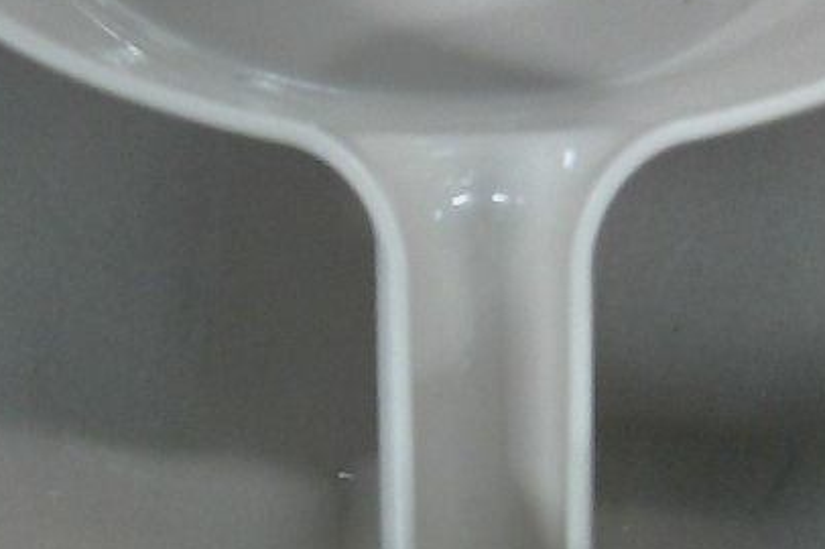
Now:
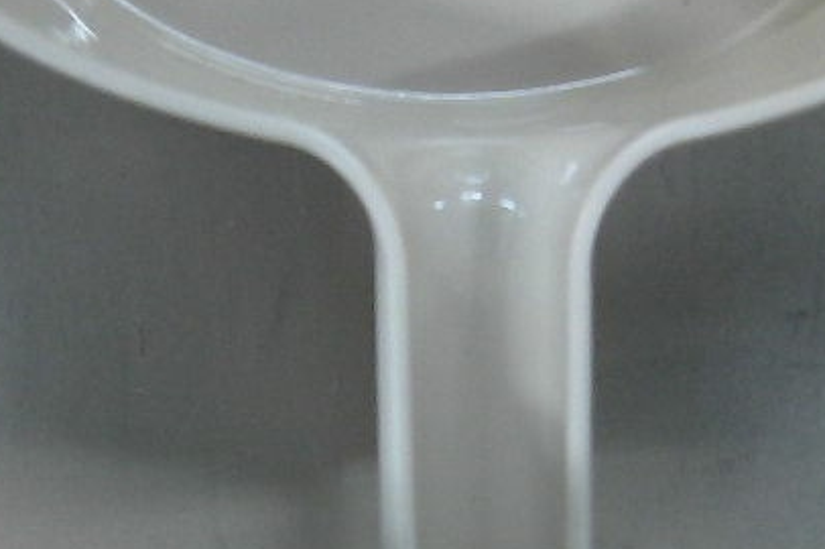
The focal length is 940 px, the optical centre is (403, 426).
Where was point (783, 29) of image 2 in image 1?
out of view
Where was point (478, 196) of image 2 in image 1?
moved
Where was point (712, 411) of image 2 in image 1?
out of view
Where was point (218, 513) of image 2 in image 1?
out of view
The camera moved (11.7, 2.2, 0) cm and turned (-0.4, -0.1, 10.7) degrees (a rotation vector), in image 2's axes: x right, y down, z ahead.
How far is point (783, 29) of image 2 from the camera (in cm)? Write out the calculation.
Match in image 1: out of view, so can't triangulate
Depth ≈ 16.4 cm
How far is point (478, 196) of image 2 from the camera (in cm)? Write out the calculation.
Match in image 1: it moved, so can't triangulate
Depth ≈ 14.1 cm
